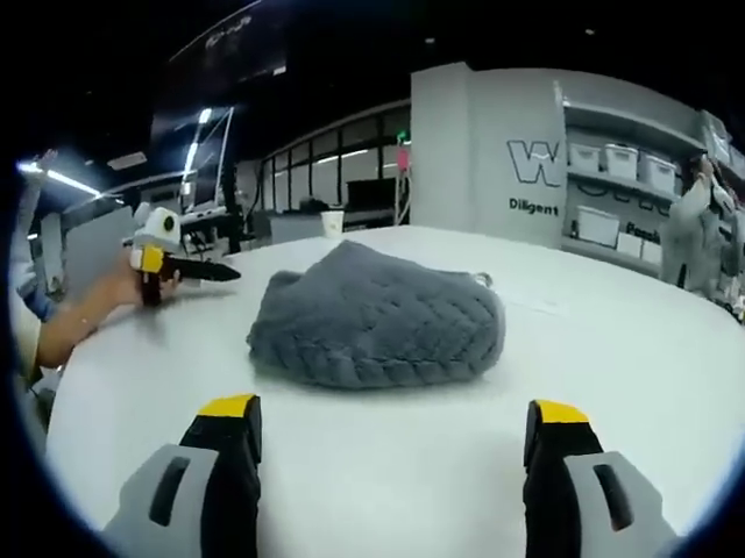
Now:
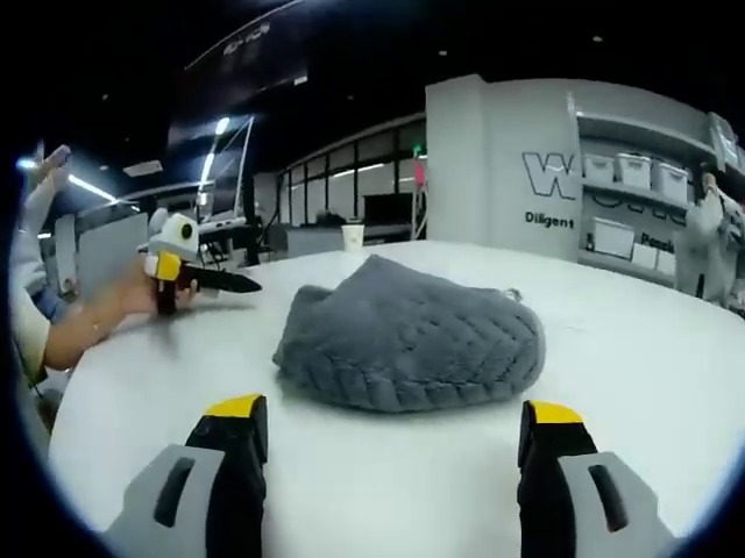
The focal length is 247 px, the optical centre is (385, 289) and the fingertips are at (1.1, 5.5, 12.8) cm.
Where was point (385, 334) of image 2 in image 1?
[347, 314]
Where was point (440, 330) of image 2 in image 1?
[400, 311]
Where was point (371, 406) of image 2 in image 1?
[333, 382]
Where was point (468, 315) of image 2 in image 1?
[429, 297]
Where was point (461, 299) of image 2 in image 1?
[425, 281]
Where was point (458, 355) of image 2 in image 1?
[414, 334]
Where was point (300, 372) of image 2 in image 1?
[269, 351]
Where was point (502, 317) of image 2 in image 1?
[461, 299]
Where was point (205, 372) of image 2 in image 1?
[189, 357]
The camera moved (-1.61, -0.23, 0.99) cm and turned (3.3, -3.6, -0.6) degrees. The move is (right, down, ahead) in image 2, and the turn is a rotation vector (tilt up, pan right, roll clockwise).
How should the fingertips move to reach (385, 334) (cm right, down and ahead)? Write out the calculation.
In image 1: (347, 314)
Lens distortion: small
With the camera's turn undone = (347, 314) rotated by (-3.3, 3.6, 0.6) degrees = (362, 328)
Disparity in x = 362 - 385 = -23 px
Pixels from centre = 362 - 385 = -23 px
Depth = (focal length × move right - pixels from centre × move ahead) / disparity = (247 × (-1.61) - (-23) × 0.99) / (-23) = (-397.67 - (-22.77)) / (-23) = -374.9 / (-23) = 16.3 cm
Right of the camera = (x - centre x) × depth / focal length = (385 - 385) × 16.3 / 247 = 0.0 cm
Down from the camera = (y - centre y) × depth / focal length = (334 - 289) × 16.3 / 247 = 3.0 cm
From the fingertips = (right, down, depth) - fingertips = (0.0, 3.0, 16.3) - (1.1, 5.5, 12.8) = (-1.1, -2.5, 3.5) cm
If I closed now, would that point be between the fingertips? no
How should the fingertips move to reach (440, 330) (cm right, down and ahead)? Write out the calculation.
In image 1: (400, 311)
Lens distortion: too large to triangulate
Depth ≈ 16.0 cm
Right of the camera ≈ 3.7 cm
Down from the camera ≈ 2.8 cm
From the fingertips = (right, down, depth) - fingertips = (3.7, 2.8, 16.0) - (1.1, 5.5, 12.8) = (2.6, -2.7, 3.2) cm
If I closed now, would that point be between the fingertips? no
